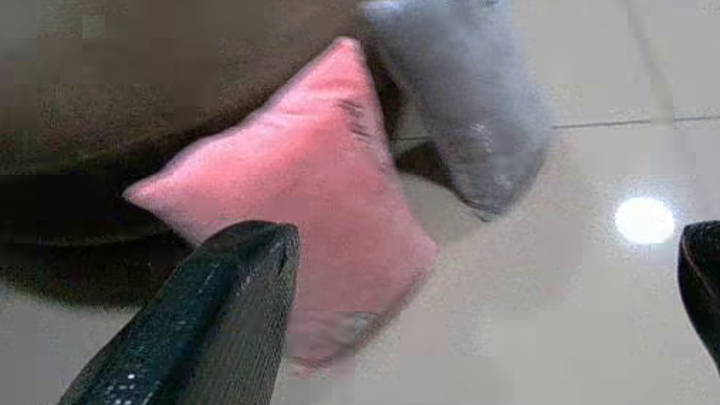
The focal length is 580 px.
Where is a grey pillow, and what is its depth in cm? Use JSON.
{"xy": [469, 91], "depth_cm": 80.8}
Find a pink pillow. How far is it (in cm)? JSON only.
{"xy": [310, 199], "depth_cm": 62.7}
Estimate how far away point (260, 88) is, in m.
0.643
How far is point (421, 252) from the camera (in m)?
0.852
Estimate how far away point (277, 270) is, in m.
0.094
